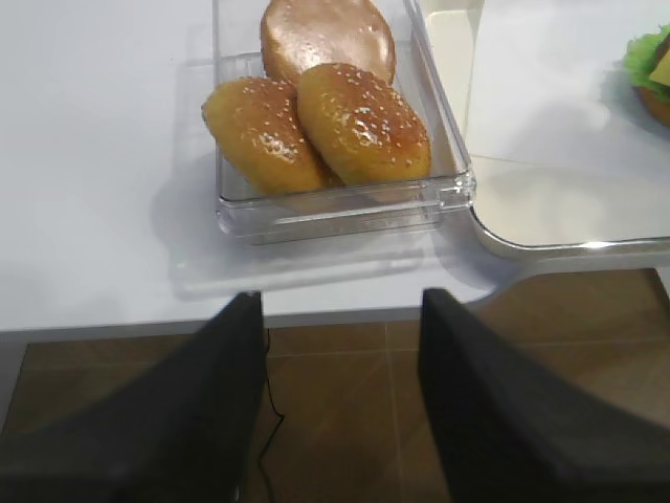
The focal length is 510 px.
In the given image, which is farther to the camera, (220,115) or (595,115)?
(595,115)

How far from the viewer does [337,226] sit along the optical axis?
0.290 meters

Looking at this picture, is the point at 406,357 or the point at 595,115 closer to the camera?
the point at 595,115

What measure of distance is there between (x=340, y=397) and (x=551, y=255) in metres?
0.813

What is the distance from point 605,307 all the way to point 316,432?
2.180ft

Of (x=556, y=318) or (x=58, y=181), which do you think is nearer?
(x=58, y=181)

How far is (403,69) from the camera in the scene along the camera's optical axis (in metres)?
0.384

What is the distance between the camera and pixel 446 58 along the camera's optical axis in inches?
16.31

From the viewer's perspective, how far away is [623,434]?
0.060m

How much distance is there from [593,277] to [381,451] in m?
0.611

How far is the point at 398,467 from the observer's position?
92.9cm

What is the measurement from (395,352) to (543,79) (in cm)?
76.9

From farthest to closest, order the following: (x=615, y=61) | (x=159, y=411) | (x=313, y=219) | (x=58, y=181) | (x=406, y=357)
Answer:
1. (x=406, y=357)
2. (x=615, y=61)
3. (x=58, y=181)
4. (x=313, y=219)
5. (x=159, y=411)

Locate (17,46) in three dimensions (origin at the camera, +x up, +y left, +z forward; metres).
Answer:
(0.154, 0.272, 0.440)

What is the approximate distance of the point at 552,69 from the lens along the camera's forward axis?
0.400 metres

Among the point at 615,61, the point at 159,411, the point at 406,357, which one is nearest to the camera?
the point at 159,411

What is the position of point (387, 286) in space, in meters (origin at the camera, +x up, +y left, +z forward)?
(-0.033, -0.029, 0.290)

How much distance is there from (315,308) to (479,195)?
131mm

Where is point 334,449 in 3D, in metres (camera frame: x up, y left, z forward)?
(-0.409, 0.003, 0.956)

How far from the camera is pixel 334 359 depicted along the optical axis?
41.91 inches

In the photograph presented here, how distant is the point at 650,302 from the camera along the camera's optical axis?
1110 millimetres

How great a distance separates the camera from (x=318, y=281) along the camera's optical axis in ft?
0.967

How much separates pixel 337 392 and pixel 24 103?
0.792 metres
